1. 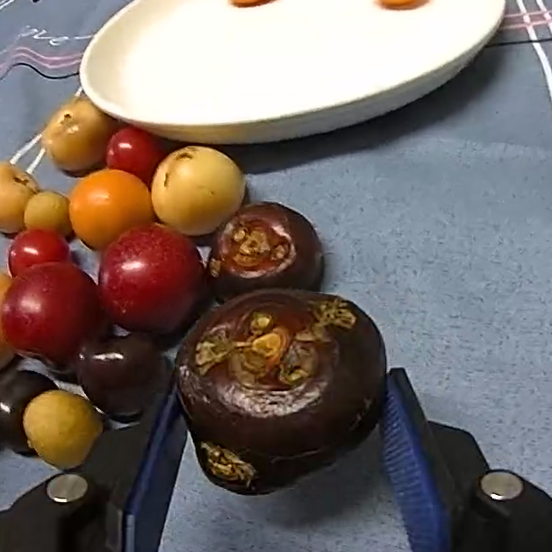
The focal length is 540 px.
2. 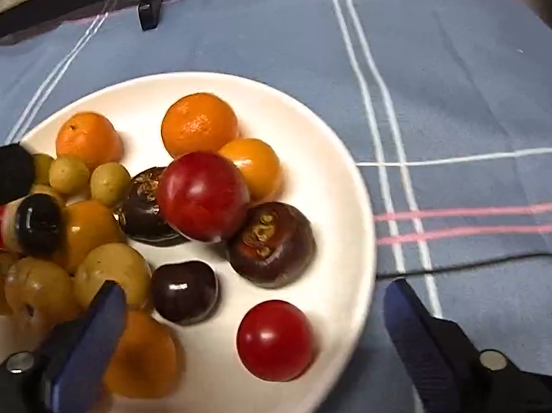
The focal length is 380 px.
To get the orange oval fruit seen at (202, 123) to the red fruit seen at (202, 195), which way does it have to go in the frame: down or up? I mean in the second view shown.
down
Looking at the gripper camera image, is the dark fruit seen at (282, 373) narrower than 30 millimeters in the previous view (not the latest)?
no
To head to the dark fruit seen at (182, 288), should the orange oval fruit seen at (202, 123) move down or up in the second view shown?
down
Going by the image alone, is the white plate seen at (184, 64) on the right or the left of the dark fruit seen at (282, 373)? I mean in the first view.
left
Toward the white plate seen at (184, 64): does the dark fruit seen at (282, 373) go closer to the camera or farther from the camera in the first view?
farther
